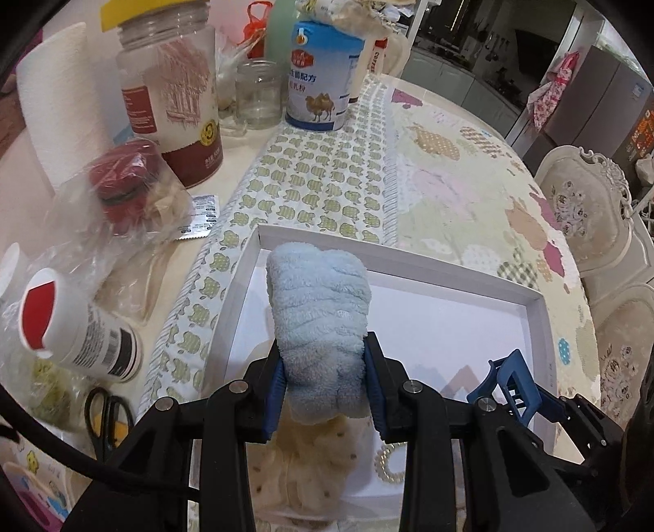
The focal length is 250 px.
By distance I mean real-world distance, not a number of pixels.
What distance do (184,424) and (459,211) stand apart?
1.197ft

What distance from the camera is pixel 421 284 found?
236mm

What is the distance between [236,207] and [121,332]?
0.17 m

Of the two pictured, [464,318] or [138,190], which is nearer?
[138,190]

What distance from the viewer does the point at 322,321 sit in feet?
0.34

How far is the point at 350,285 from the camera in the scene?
0.12m

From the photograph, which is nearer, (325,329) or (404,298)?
(325,329)

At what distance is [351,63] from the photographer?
250 mm

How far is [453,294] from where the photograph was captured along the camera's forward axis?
0.24 m

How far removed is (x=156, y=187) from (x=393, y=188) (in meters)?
0.27

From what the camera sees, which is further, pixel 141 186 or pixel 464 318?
pixel 464 318

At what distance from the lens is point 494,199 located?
13.77 inches

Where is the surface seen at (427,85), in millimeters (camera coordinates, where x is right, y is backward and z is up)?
(1199, -2191, 2255)

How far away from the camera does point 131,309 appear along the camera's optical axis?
0.561 feet

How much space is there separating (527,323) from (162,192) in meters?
0.42

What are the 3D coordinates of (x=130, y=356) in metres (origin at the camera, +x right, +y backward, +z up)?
(-0.152, -0.143, -0.062)

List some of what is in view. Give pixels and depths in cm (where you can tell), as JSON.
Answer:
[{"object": "yellow-lidded jar", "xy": [172, 94], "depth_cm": 15.3}, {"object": "cream dotted scrunchie", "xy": [303, 471], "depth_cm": 11.8}, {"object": "blue camel tin", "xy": [323, 78], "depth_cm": 26.3}, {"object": "fluffy light-blue scrunchie", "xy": [321, 319], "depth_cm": 10.4}, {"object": "paper roll", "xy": [57, 115]}, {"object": "shallow white box", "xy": [450, 272], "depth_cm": 22.3}]

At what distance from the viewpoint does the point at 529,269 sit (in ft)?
0.94
